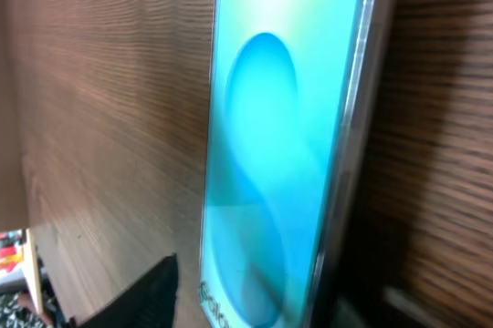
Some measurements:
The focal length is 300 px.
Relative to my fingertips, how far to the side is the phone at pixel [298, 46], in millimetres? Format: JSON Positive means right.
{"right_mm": 13}
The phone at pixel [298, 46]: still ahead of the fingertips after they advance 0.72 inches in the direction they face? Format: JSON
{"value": false}
